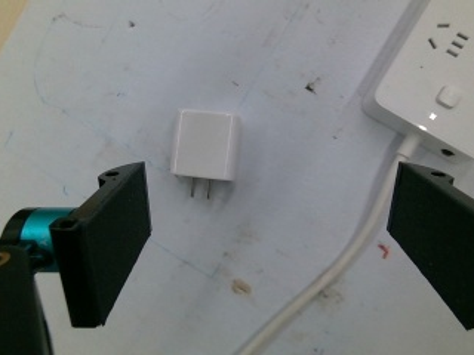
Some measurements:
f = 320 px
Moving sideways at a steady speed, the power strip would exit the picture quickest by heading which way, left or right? right
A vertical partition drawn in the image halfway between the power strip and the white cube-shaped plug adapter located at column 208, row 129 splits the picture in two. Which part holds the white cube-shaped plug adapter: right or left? left
